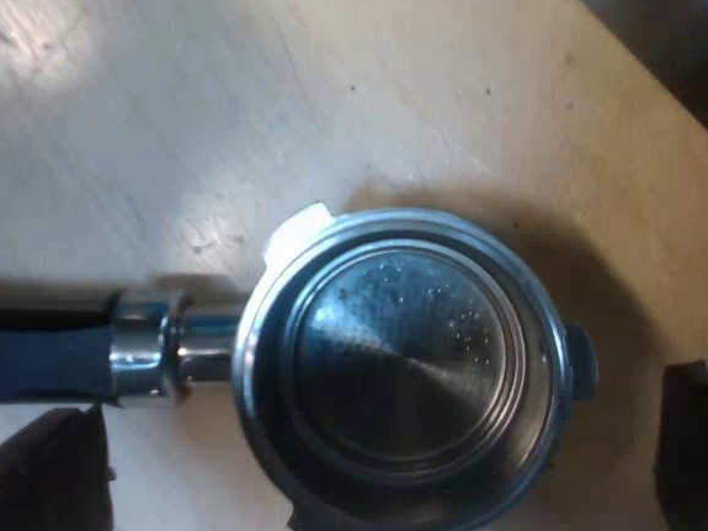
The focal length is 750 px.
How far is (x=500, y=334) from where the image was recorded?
14.1cm

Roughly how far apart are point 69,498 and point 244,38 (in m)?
0.108

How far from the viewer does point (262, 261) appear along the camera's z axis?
173mm

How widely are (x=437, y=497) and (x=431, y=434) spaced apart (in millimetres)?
13

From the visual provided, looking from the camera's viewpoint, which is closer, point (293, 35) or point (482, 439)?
point (482, 439)

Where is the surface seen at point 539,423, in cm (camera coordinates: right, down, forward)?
(3.3, 2.8, 13.3)

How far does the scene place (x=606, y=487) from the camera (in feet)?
0.550

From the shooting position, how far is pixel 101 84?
174 millimetres

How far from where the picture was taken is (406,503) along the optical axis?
13.7 cm

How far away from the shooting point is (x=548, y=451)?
12.9 cm

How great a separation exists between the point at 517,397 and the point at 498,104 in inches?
2.49

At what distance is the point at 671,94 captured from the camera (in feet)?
0.514

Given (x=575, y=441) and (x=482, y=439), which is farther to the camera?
(x=575, y=441)

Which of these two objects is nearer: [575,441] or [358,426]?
[358,426]

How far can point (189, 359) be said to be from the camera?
15.7 cm

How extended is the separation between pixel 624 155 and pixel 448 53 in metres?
0.043

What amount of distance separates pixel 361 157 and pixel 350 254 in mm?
37

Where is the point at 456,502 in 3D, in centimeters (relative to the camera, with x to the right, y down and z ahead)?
(1.8, 4.2, 13.5)

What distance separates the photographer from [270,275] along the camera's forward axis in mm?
132

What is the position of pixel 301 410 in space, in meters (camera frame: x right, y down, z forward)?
(-0.010, 0.028, 0.145)

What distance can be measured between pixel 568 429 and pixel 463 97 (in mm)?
77
